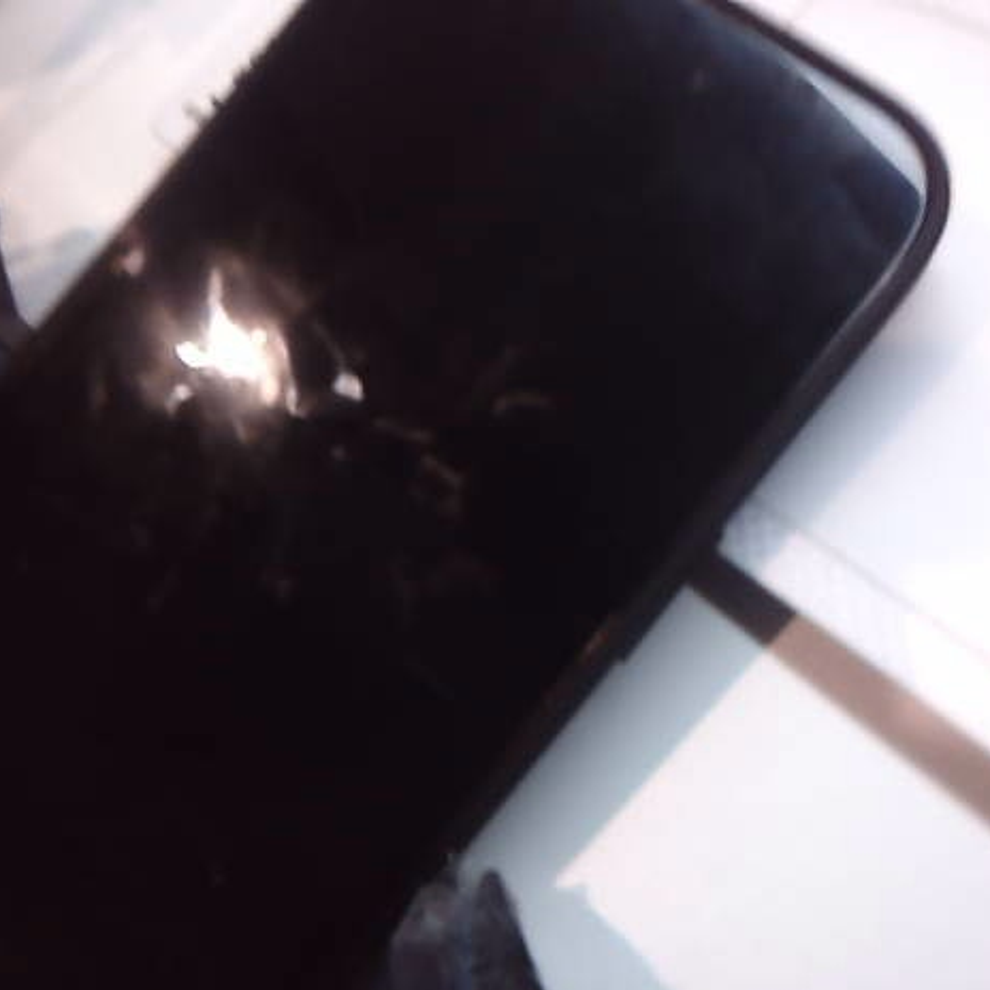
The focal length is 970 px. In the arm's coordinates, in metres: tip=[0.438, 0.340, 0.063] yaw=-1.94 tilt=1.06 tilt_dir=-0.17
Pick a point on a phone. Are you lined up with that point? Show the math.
Phone: at (338, 363)
Where the gripper would land if lowered straight down: (524, 903)
Offset right in the image ≈ -0.018 m
Offset up in the image ≈ 0.061 m
Image right, in the arm's axes = (cos(yaw), sin(yaw)) = (cos(-1.94), sin(-1.94)) = (-0.361, -0.933)
Image up, in the arm's axes = (-sin(yaw), cos(yaw)) = (0.933, -0.361)
Move = offset right · image right + offset up · image up = -0.018 · (-0.361, -0.933) + 0.061 · (0.933, -0.361) = (0.063, -0.005) m
Goal = tip + move = (0.438, 0.340) + (0.063, -0.005) = (0.501, 0.335) m
Distance to move = √(0.063² + (-0.005)²) = 0.063 m
Lined up (within 0.02 m)? 0.063 ≥ 0.02, so no
